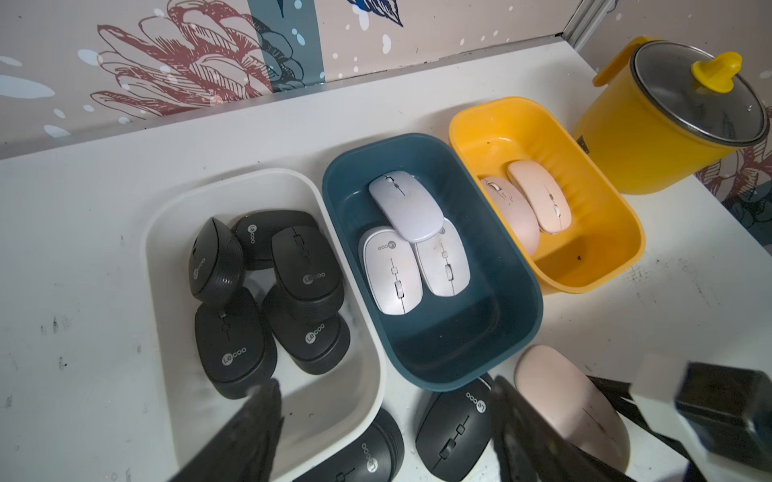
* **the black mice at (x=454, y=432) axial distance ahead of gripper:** 8.1 cm
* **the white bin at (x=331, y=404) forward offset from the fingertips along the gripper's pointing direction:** 10.0 cm
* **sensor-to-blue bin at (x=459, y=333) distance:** 30.2 cm
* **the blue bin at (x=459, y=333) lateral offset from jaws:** right by 8.4 cm
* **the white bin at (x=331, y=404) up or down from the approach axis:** down
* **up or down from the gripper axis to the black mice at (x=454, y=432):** down
